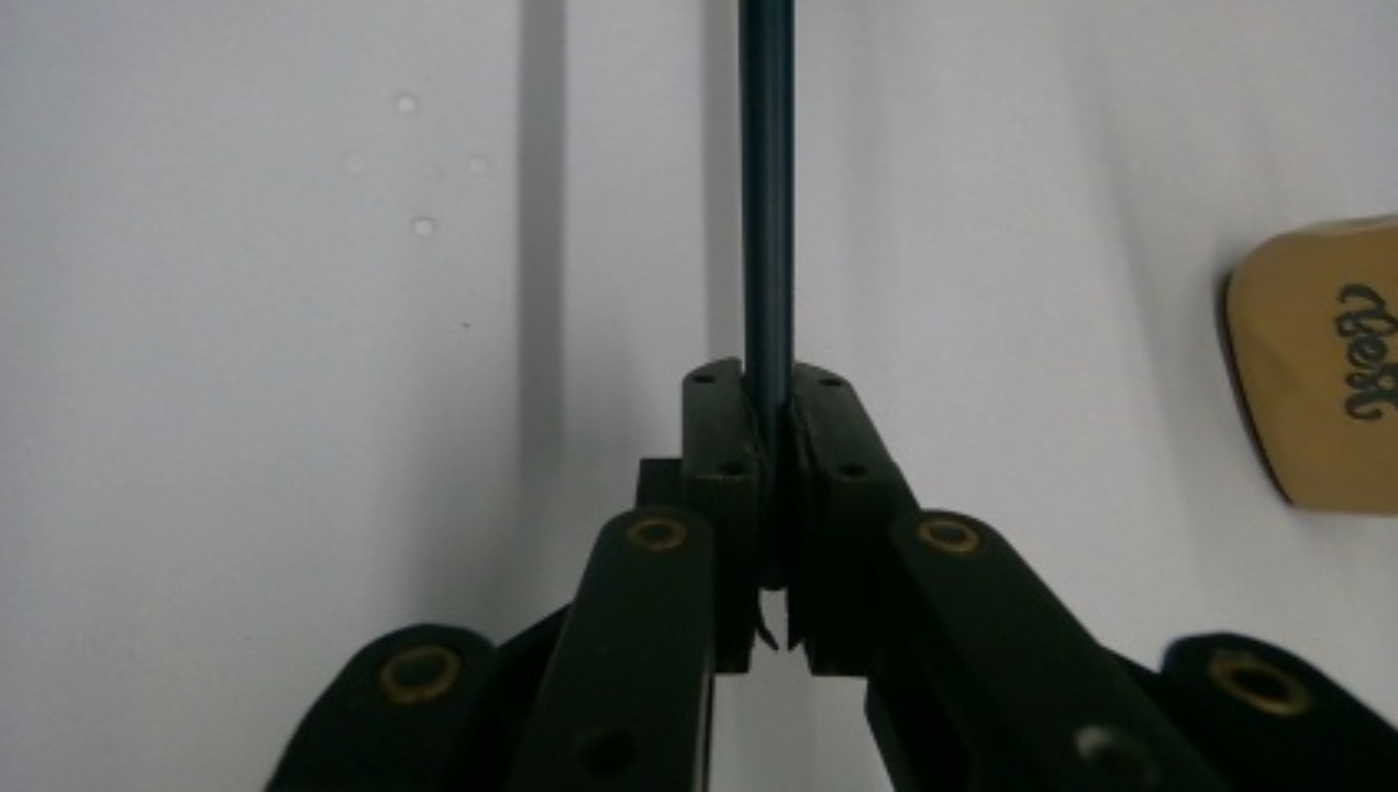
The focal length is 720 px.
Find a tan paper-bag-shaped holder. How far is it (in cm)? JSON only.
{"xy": [1313, 288], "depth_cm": 17.8}
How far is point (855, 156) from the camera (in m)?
0.159
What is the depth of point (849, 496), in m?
0.074
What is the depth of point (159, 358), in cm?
9.8
